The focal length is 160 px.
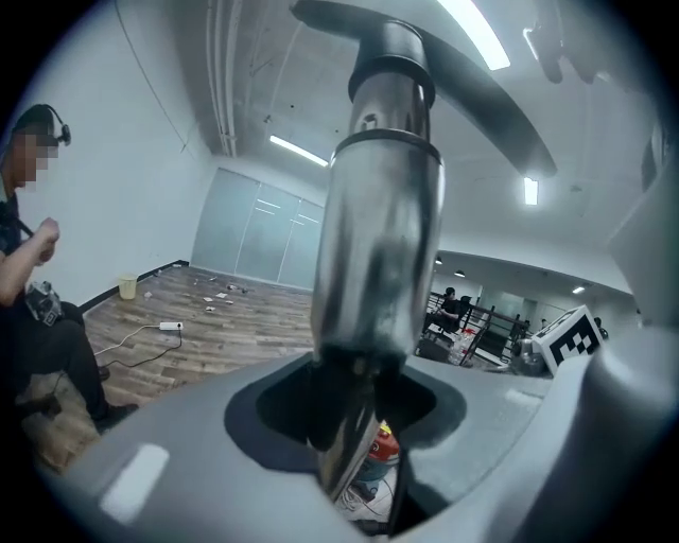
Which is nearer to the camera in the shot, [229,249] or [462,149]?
[462,149]

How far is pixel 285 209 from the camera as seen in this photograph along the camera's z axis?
379.4 cm

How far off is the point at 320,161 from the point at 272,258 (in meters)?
2.535

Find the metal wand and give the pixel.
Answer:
[382,213]

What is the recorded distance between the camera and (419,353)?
2.114 meters

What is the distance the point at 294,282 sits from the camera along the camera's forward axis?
4.326 m

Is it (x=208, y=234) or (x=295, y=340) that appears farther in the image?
(x=208, y=234)

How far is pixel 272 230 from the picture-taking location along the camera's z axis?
12.296 ft

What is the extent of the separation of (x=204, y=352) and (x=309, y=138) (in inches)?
171.41

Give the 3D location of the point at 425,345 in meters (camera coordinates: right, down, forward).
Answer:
(1.337, 1.141, 2.258)

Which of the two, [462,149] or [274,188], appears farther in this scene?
[274,188]

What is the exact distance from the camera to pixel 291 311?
265.9cm

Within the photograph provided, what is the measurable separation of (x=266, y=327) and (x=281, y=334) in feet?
0.752

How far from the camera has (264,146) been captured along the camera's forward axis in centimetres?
309.4

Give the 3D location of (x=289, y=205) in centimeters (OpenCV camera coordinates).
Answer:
(-134.3, -175.0, 380.0)

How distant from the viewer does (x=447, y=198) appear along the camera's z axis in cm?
380.5

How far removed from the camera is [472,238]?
10.624 ft

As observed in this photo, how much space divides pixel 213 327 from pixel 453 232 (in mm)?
5165
